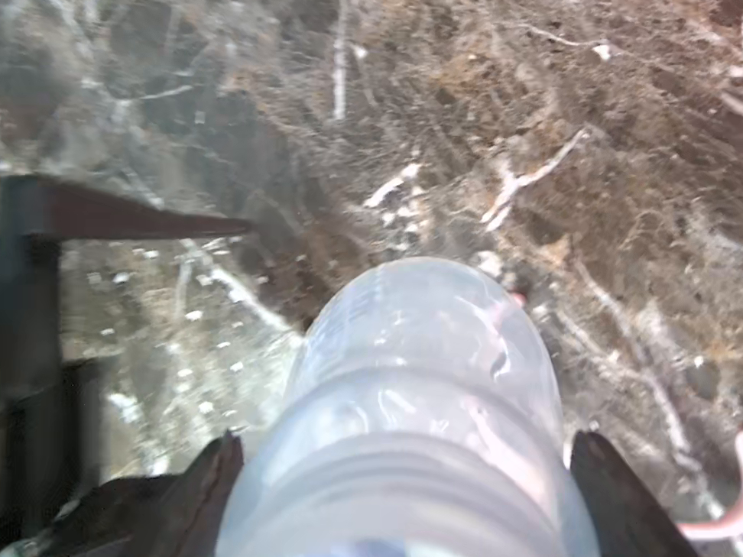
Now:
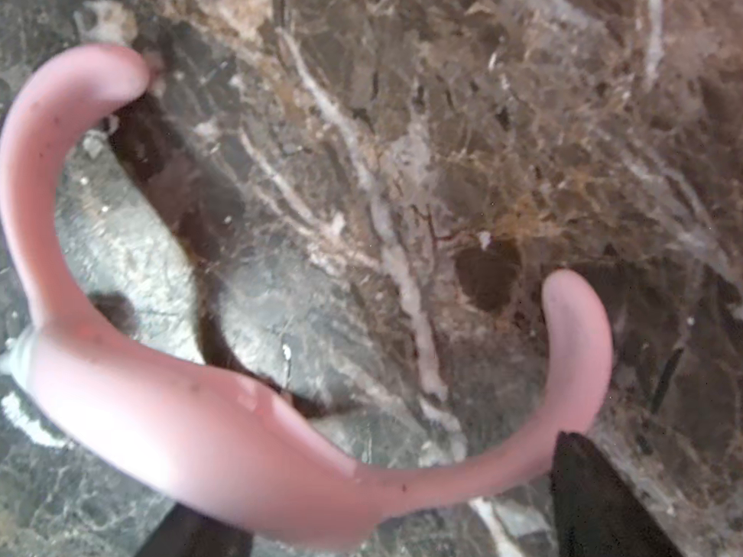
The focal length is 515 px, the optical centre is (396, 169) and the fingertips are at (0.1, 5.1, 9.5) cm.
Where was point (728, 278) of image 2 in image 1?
out of view
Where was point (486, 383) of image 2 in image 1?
[712, 442]
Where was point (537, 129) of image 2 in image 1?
[719, 301]
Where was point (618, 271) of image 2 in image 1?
out of view
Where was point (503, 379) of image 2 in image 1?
[722, 440]
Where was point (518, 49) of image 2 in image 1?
[701, 261]
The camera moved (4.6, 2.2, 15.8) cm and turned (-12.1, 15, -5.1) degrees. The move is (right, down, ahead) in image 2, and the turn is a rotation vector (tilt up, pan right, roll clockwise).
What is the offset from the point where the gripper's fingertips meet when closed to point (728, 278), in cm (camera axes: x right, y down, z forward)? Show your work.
In image 1: out of view, so can't triangulate
Depth by eye: about 12.2 cm
Right of the camera: about 7.9 cm
Down from the camera: about 2.4 cm
Offset = (right, down, depth) - fingertips = (7.9, 2.4, 12.2) - (0.1, 5.1, 9.5) = (7.8, -2.7, 2.7) cm
Between the fingers? no
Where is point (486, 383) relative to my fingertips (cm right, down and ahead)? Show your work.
In image 1: (712, 442)
Lens distortion: small, but non-square pixels can throw off triangulation
Depth by eye: about 12.9 cm
Right of the camera: about 2.2 cm
Down from the camera: about 5.0 cm
Offset = (right, down, depth) - fingertips = (2.2, 5.0, 12.9) - (0.1, 5.1, 9.5) = (2.1, -0.1, 3.4) cm
Between the fingers? no
